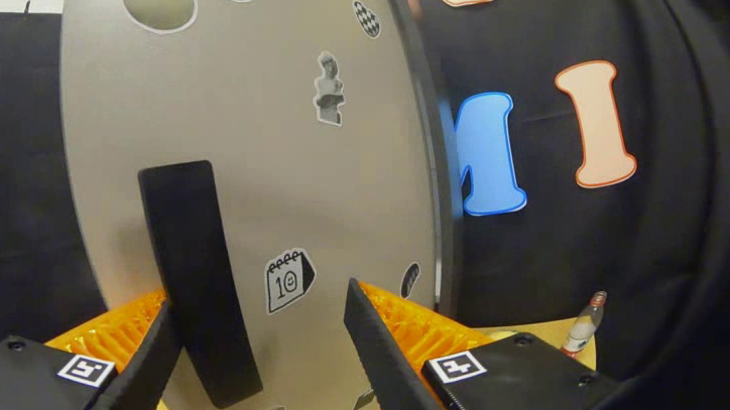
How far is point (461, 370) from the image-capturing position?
81 millimetres

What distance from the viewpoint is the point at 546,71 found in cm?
62.1

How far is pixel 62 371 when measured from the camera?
5.0 centimetres

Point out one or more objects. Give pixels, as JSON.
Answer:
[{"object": "small bottle", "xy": [584, 325]}, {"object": "shoe cabinet door", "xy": [243, 114]}, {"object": "long black handle", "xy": [198, 276]}]

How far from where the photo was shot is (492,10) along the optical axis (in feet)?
2.081

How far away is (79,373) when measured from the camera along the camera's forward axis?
53 mm

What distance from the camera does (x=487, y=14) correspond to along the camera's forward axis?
2.115 ft
